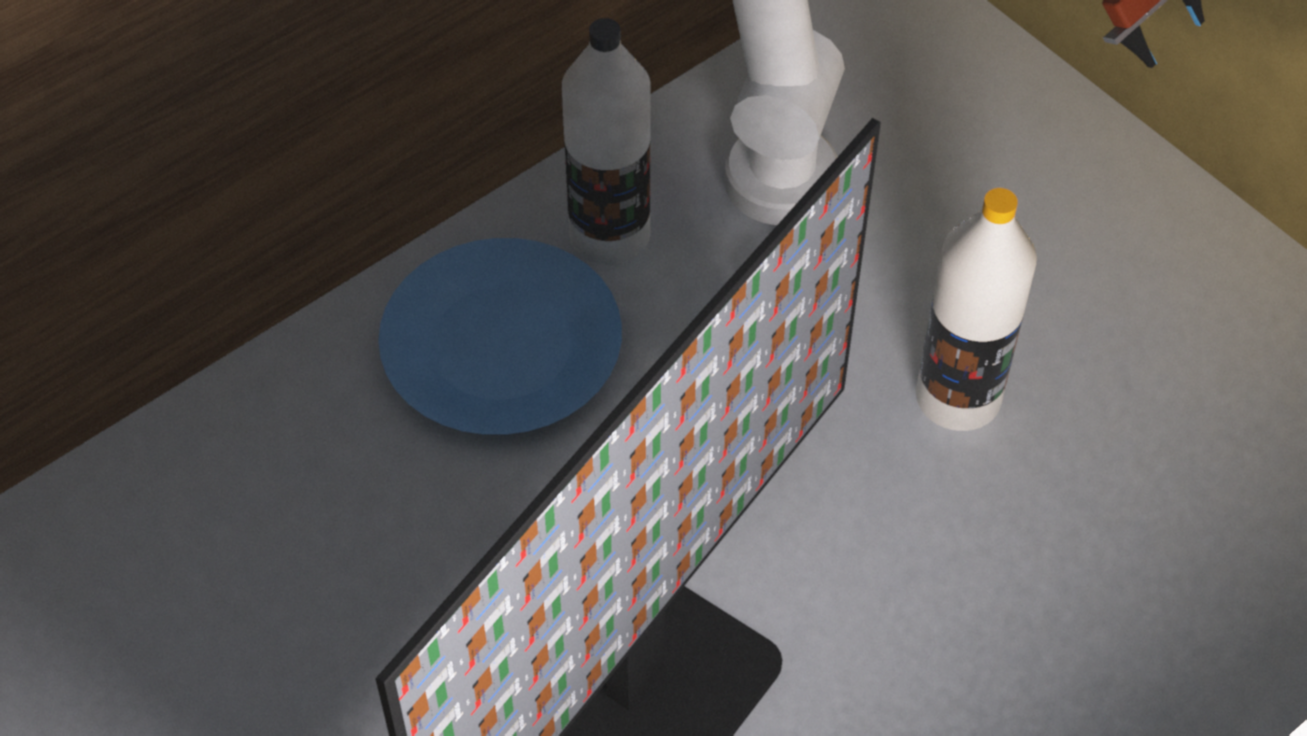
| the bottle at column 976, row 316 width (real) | 0.09 metres |
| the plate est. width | 0.25 metres |
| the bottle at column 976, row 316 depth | 1.94 metres |
